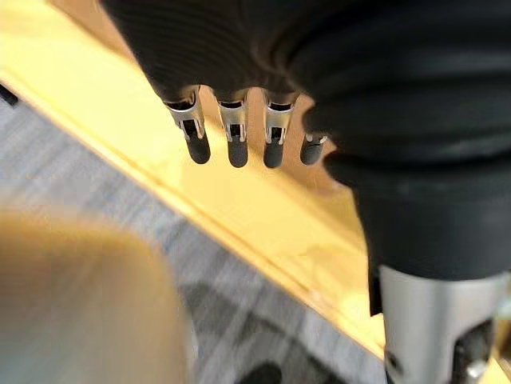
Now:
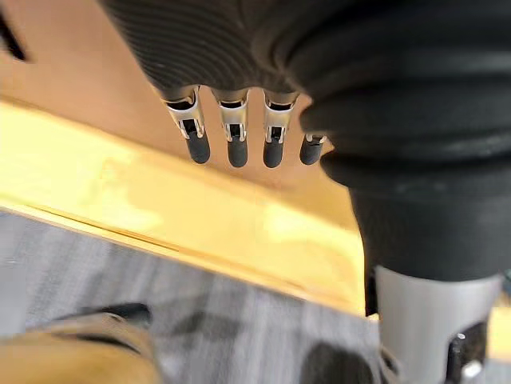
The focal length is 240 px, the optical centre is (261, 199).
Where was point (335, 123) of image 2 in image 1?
on the gripper
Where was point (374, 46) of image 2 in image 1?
on the gripper
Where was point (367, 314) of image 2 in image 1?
on the gripper
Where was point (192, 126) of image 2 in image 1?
on the gripper
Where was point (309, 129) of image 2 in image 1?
on the gripper
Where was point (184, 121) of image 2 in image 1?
on the gripper
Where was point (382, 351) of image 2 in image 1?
on the gripper
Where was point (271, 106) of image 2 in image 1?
on the gripper
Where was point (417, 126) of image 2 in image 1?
on the gripper
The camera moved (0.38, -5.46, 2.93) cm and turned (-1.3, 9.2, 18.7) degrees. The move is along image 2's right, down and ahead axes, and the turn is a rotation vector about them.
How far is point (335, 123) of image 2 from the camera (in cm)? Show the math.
Match in image 1: it moves with the camera, so can't triangulate
Depth by eye ~ 5.9 cm
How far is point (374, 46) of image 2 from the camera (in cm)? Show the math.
Match in image 1: it moves with the camera, so can't triangulate
Depth by eye ~ 4.5 cm
